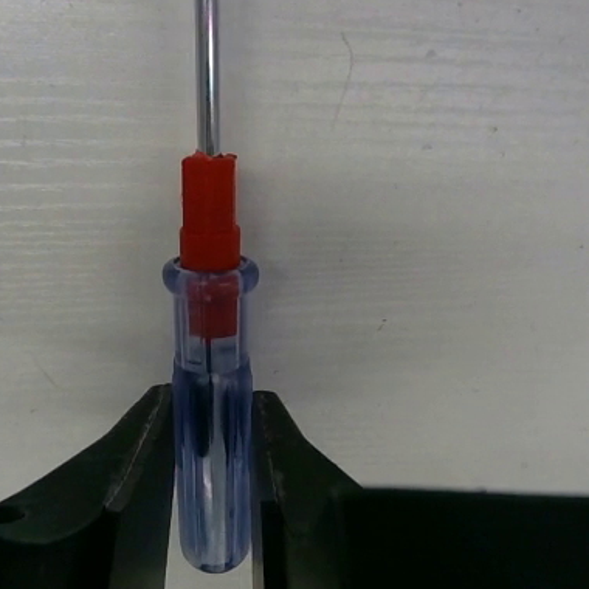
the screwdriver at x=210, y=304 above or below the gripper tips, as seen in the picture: above
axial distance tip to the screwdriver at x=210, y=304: 0.5 centimeters
